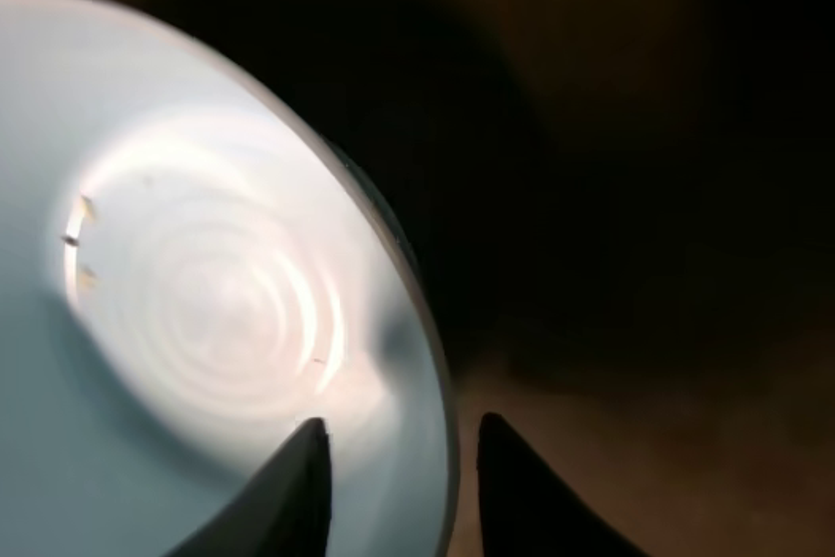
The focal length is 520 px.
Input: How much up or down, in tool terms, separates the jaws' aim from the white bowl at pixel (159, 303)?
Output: 17 mm up
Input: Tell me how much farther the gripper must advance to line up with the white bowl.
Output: 29 mm
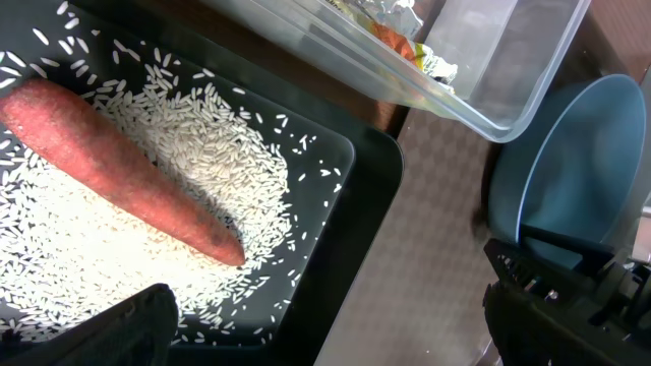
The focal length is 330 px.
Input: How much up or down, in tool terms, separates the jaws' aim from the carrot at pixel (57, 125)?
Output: 37 mm up
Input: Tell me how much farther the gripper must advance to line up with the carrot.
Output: 52 mm
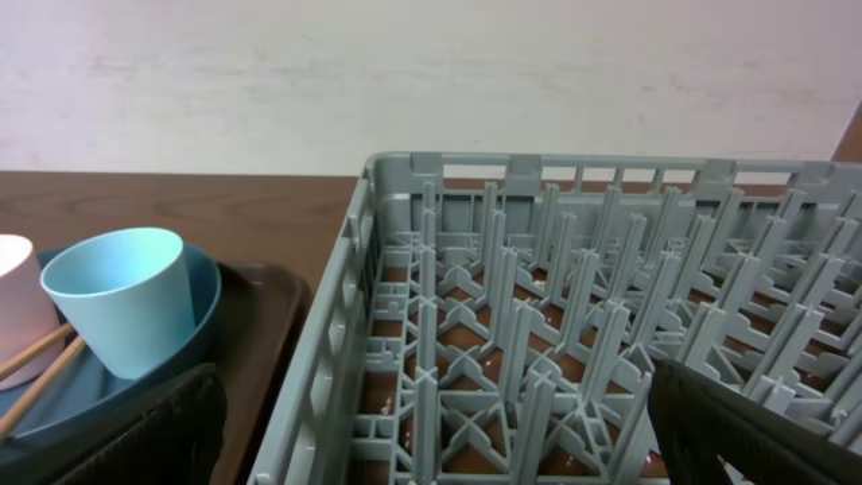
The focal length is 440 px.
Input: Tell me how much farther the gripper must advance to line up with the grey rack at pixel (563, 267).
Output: 247 mm
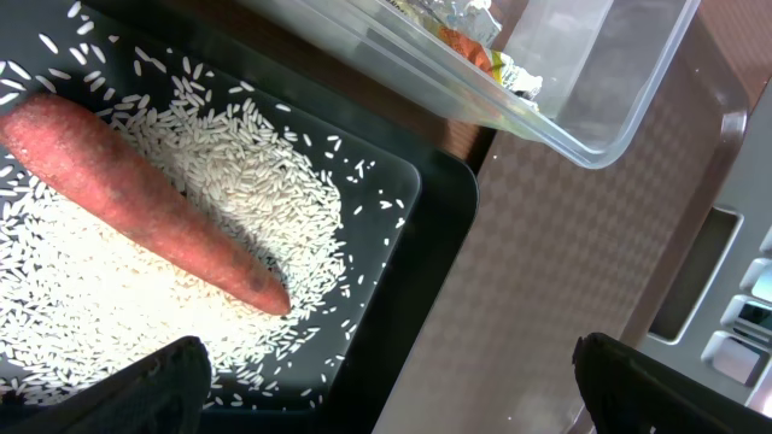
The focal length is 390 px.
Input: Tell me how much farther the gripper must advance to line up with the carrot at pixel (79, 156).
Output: 53 mm
